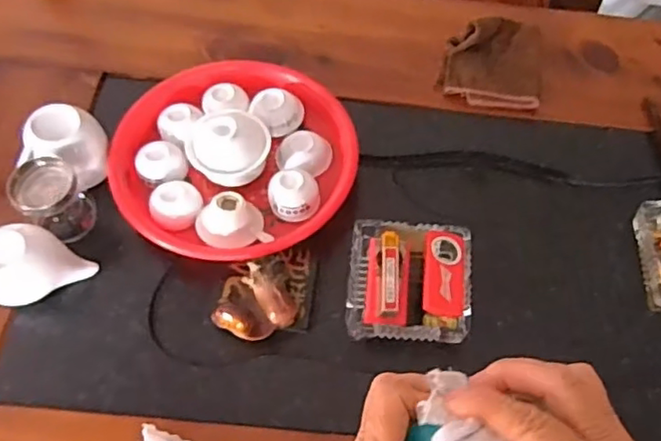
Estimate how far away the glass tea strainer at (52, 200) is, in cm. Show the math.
Edges: (14, 168), (93, 229)
Real size: about 10.0 cm
Size in pixels = sqrt((93 - 14)^2 + (229 - 168)^2) = 100 px
Focal length: about 620 px
Depth = focal length * real size / size in pixels = 620 * 10.0 / 100 = 62.0 cm
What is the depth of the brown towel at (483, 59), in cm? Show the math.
Edges: (438, 79), (541, 79)
Real size: about 12.7 cm
Size in pixels = 541 - 438 = 103 px
Depth = focal length * real size / size in pixels = 620 * 12.7 / 103 = 76.4 cm
